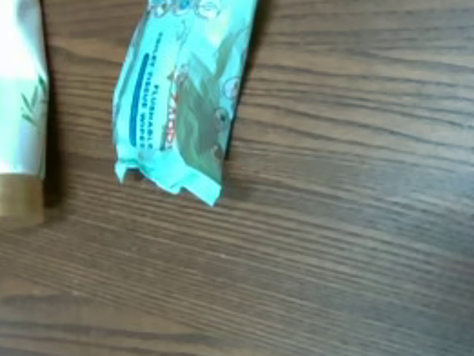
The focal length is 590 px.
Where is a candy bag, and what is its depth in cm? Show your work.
Location: (175, 98)
Edge pixels: (126, 61), (240, 83)
Span in pixels = sqrt((240 - 126)^2 + (83 - 61)^2) = 116 px
Real span ≈ 6.2 cm
Distance from the camera = focal length * real span / span in pixels = 590 * 6.2 / 116 = 31.5 cm
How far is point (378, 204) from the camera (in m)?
0.291
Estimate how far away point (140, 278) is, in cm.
35.5
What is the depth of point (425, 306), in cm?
28.1
